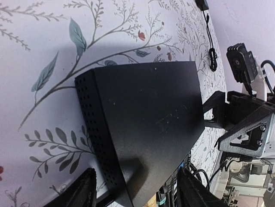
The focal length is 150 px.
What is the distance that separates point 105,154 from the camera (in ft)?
0.28

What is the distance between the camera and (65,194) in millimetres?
58

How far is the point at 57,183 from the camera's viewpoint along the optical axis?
0.249 ft

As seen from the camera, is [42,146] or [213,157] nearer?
[42,146]

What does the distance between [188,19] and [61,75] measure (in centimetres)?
28.0

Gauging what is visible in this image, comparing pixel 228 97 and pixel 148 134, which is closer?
pixel 148 134

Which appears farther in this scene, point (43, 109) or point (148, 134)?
point (148, 134)

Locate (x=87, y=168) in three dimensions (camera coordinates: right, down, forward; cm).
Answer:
(-3.3, 4.5, 8.8)

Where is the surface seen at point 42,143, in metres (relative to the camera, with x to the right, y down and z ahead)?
(-0.056, 0.025, 0.072)

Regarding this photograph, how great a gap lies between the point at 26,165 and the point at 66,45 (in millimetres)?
79

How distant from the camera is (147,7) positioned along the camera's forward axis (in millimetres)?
153

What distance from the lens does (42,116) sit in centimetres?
7.4

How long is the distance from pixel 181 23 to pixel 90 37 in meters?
0.19

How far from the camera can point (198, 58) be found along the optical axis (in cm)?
27.4

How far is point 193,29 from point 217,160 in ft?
1.35

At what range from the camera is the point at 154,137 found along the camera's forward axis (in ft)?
0.34

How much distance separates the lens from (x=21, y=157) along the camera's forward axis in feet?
0.20

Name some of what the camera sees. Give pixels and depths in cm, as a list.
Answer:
- switch [142,116]: 9.6 cm
